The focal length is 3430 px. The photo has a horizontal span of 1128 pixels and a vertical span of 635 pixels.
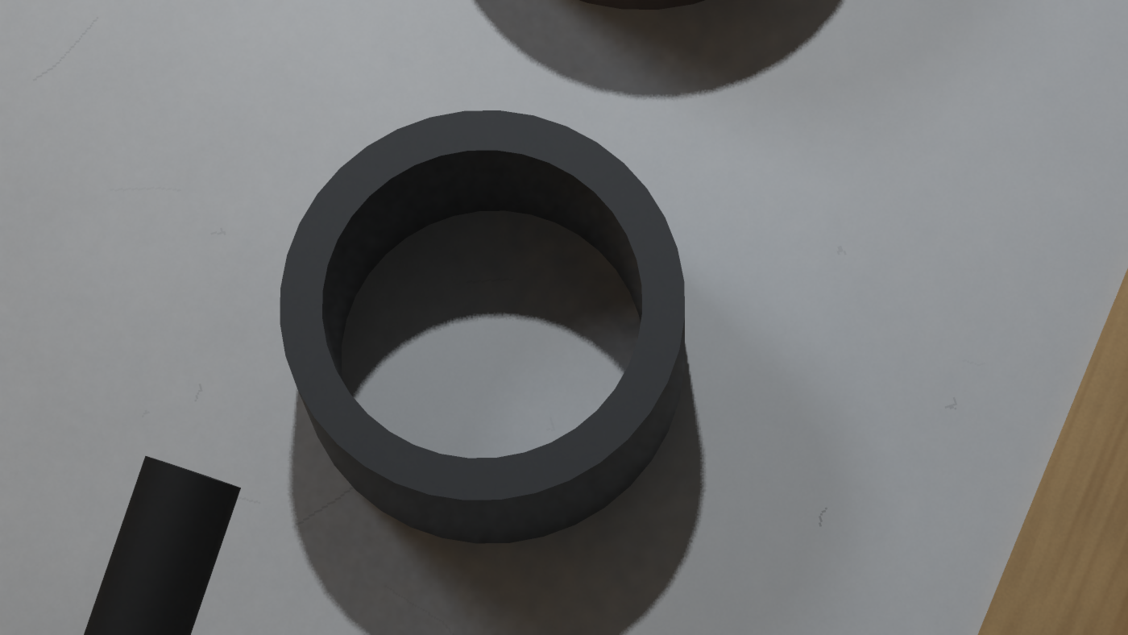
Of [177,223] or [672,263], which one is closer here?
[672,263]

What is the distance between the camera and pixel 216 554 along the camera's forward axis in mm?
731

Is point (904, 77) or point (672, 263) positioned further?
point (904, 77)

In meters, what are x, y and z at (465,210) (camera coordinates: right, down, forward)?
(-0.025, -0.027, 0.866)

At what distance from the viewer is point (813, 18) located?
0.880 meters

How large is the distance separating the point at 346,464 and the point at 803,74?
0.159 m

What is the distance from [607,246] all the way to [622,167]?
3.6 cm

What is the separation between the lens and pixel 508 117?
0.825m

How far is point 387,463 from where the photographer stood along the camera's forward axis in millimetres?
802

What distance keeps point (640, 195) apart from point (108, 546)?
159 millimetres

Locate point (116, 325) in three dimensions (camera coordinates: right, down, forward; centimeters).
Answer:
(-11.3, 0.2, 86.4)

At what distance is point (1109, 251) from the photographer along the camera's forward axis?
861 millimetres

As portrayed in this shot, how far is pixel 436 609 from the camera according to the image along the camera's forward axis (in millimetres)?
841

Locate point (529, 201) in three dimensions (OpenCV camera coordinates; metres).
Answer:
(-0.009, -0.029, 0.857)

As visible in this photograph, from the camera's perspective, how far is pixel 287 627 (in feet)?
2.760

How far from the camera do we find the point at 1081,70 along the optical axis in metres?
0.874

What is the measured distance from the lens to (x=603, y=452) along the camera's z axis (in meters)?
0.801

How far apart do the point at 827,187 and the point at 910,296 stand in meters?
0.035

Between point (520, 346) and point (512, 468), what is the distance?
0.064m

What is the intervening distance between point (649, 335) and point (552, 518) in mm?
54
